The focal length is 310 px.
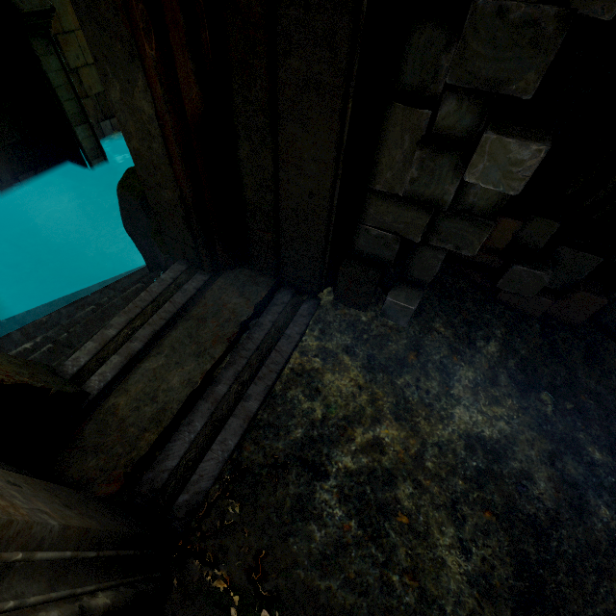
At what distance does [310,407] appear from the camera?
2.80 metres

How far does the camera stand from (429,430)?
8.86ft

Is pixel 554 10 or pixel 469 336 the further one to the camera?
pixel 469 336

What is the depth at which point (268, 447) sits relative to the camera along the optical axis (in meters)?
2.56

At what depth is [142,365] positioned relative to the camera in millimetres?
2844

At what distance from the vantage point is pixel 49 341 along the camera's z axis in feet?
14.2

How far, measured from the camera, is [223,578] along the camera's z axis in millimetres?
2012

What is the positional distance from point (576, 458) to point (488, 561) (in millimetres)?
1293

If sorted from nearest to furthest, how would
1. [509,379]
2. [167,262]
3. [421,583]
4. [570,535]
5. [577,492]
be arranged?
[421,583] < [570,535] < [577,492] < [509,379] < [167,262]

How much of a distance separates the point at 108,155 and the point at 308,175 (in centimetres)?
938

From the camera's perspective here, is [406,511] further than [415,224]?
No

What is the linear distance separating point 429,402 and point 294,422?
4.18 feet

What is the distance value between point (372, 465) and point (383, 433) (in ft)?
0.92

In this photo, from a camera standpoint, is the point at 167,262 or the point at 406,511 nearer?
the point at 406,511

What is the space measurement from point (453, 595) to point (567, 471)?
1.46 m

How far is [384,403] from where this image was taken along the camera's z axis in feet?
9.29

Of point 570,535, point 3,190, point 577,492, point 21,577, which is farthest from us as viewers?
point 3,190

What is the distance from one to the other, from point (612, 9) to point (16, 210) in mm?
10416

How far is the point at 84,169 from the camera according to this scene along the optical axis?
8289 mm

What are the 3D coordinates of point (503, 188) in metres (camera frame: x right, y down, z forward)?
(1.22, -0.75, 1.92)

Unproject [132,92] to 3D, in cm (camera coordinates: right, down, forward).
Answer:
(-134, -164, 235)

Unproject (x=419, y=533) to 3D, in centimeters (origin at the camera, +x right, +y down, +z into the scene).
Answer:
(81, 163, 223)

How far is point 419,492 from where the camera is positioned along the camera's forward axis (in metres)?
2.40
